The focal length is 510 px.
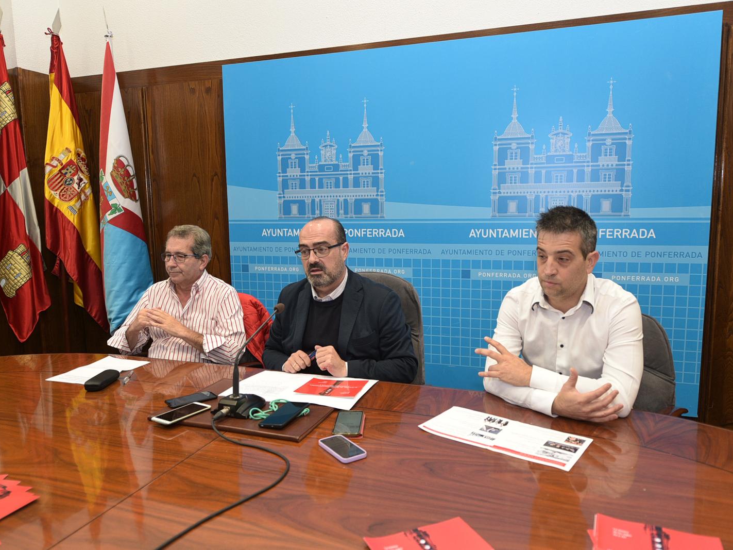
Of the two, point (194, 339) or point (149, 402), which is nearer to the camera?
point (149, 402)

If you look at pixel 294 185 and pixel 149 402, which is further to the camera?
pixel 294 185

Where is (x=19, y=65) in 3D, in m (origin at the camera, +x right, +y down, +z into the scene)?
(-2.46, -1.48, 3.63)

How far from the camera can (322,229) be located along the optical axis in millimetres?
2151

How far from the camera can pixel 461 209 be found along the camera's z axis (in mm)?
3071

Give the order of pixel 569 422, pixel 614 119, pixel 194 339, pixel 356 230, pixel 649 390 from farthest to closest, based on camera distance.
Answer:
pixel 356 230
pixel 614 119
pixel 194 339
pixel 649 390
pixel 569 422

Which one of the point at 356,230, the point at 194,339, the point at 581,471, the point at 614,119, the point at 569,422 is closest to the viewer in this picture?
the point at 581,471

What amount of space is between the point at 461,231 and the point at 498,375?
1724 millimetres

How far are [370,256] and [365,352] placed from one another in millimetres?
1298

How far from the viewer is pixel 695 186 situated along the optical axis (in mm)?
2652

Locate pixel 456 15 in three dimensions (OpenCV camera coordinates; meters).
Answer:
(0.53, -1.54, 3.04)

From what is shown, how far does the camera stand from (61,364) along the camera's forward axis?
201 centimetres

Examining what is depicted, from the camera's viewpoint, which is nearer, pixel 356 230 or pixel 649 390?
pixel 649 390

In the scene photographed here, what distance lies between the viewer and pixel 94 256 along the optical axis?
3.63 metres

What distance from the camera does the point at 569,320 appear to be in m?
1.74

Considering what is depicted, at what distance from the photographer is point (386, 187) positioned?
3.21m

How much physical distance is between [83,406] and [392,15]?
277 cm

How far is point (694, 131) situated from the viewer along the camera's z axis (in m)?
2.62

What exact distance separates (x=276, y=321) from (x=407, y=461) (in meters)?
1.23

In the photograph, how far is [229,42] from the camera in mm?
3496

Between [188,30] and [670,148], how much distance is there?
10.4 feet

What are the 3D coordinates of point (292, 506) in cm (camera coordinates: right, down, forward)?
(-14, 44, 98)

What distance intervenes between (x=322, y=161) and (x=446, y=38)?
3.44 ft
